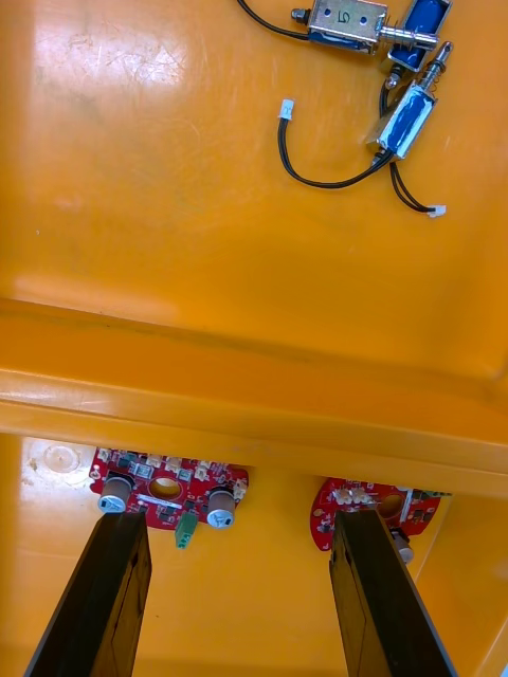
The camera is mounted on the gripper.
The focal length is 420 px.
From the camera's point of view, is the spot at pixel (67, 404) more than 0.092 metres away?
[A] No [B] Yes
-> B
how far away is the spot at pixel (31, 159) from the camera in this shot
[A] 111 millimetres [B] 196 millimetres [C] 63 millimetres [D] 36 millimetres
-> B
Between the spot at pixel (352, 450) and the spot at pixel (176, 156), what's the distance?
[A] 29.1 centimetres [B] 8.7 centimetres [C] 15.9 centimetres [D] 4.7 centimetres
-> C
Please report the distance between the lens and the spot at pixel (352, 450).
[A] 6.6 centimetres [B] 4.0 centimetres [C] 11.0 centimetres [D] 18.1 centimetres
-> D
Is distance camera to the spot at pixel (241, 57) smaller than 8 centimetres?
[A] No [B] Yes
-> A
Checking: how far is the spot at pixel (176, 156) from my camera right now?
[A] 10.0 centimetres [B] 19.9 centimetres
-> B
